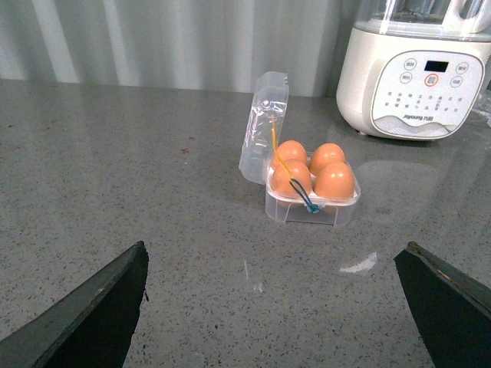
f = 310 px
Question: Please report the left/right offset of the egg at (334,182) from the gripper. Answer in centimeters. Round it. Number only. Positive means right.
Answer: 8

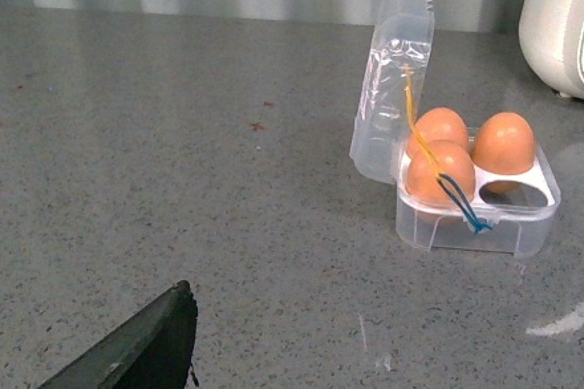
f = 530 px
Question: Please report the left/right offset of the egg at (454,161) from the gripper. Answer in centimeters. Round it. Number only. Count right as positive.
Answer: 4

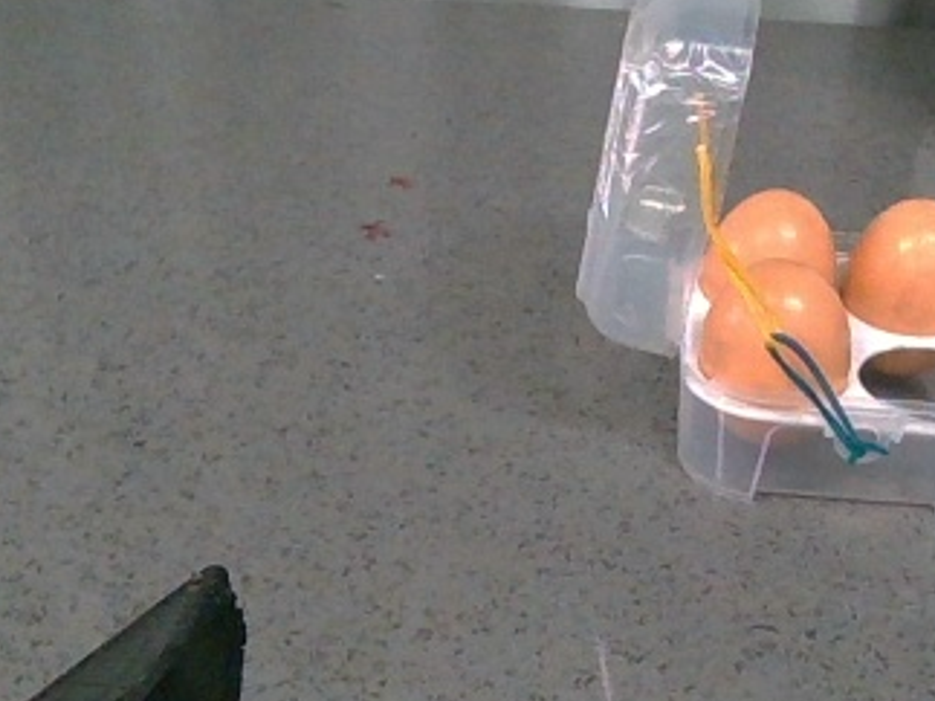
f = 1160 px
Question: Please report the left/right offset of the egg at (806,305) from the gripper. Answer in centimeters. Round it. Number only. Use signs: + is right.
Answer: 4

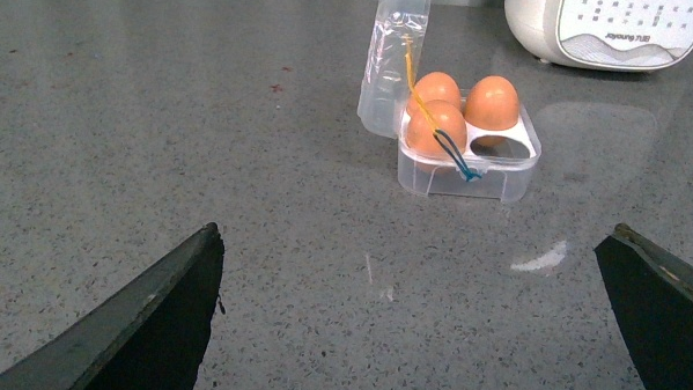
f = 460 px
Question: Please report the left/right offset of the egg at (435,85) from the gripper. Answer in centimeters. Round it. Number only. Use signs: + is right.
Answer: 4

